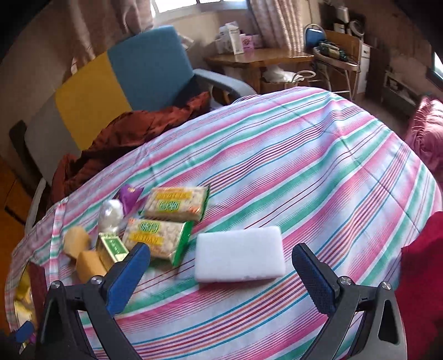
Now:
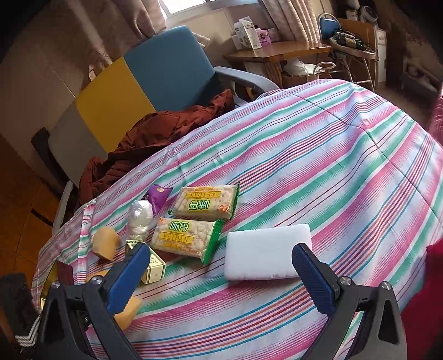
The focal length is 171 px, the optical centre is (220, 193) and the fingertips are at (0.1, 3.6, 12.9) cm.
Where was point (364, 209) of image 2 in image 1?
[335, 212]
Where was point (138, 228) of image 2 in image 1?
[108, 229]
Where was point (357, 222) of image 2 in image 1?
[329, 225]
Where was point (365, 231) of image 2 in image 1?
[337, 234]
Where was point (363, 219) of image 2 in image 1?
[335, 222]
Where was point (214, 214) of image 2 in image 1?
[183, 215]
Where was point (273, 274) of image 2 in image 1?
[244, 275]
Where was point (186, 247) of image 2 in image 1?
[155, 249]
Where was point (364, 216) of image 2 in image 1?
[336, 219]
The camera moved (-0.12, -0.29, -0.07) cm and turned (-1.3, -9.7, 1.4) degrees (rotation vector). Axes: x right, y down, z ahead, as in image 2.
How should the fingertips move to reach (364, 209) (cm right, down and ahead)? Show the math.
Same point in image 1: (335, 212)
Lens distortion: too large to triangulate
Estimated depth ≈ 15.2 cm
Right of the camera ≈ 17.4 cm
Down from the camera ≈ 1.9 cm
From the fingertips = (right, down, depth) − fingertips = (17.4, 1.9, 15.2) − (0.1, 3.6, 12.9) = (17.3, -1.7, 2.3) cm
Would the fingertips close on that exact spot? no
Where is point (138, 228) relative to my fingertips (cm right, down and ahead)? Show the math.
Same point in image 1: (108, 229)
Lens distortion: too large to triangulate
Estimated depth ≈ 23.9 cm
Right of the camera ≈ -12.8 cm
Down from the camera ≈ 5.4 cm
From the fingertips = (right, down, depth) − fingertips = (-12.8, 5.4, 23.9) − (0.1, 3.6, 12.9) = (-12.9, 1.8, 11.0) cm
Would the fingertips close on that exact spot? no
